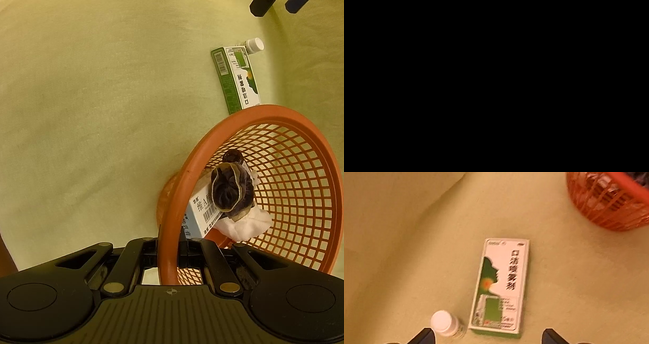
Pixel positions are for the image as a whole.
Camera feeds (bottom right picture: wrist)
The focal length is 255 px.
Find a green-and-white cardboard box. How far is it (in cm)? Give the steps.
Position in the image: (500, 290)
Edge pixels: (477, 281), (525, 288)
Size in pixels = √((525 − 477)² + (288 − 281)²) = 49 px
Physical size ≈ 5.2 cm
Depth = focal length × physical size / size in pixels = 255 × 5.2 / 49 = 27.1 cm
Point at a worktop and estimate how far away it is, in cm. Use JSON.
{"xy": [359, 207], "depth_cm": 22.8}
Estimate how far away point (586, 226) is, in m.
0.315
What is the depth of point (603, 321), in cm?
25.1
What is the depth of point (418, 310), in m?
0.304
